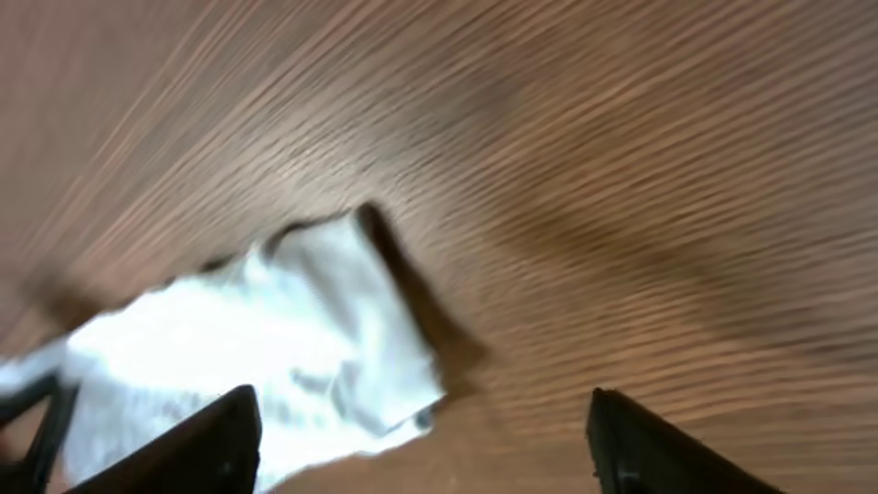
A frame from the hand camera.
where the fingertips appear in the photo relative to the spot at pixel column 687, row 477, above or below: above
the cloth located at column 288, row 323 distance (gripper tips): 93 mm
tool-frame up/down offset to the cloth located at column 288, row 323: down 26 mm
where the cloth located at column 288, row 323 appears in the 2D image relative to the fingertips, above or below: above
